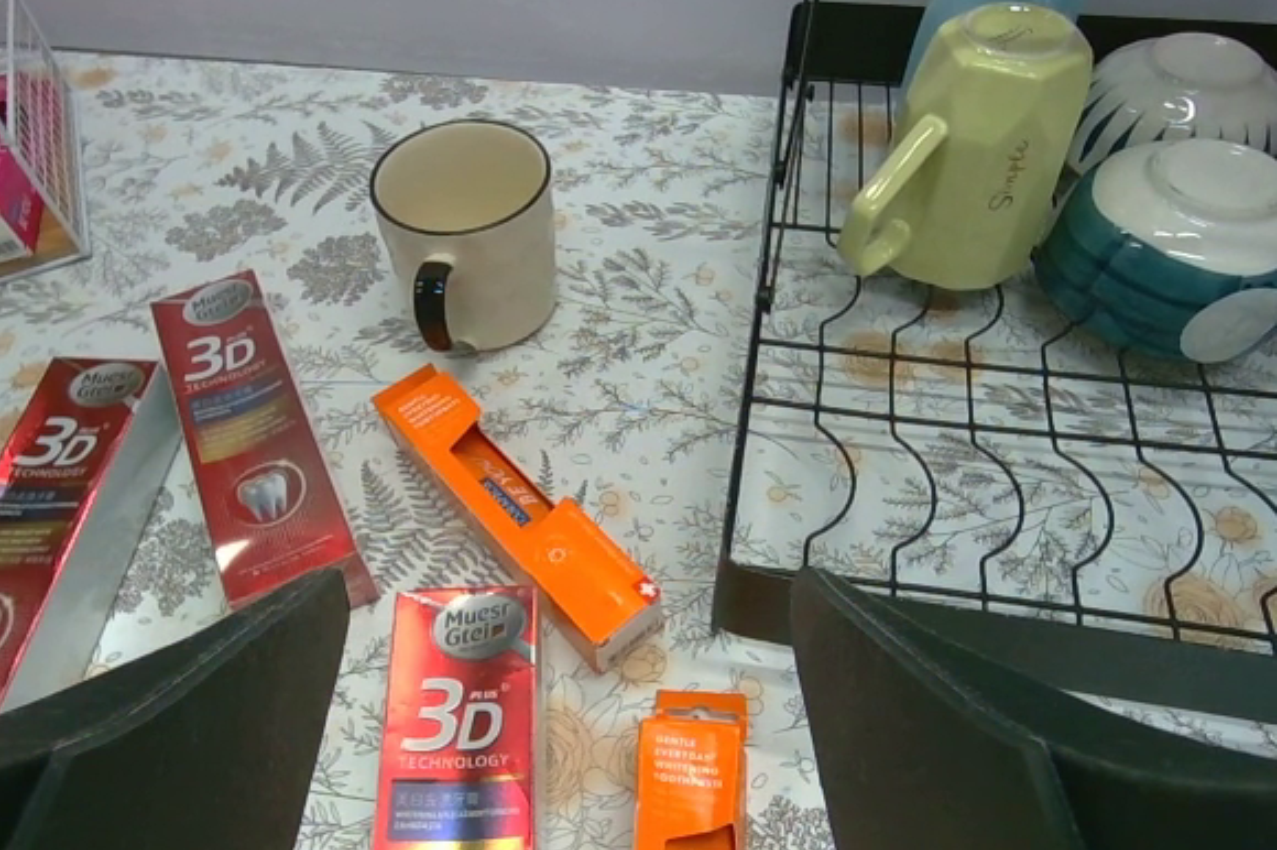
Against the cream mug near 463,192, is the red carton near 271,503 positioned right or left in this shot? Left.
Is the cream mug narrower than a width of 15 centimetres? Yes.
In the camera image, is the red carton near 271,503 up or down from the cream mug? Down.
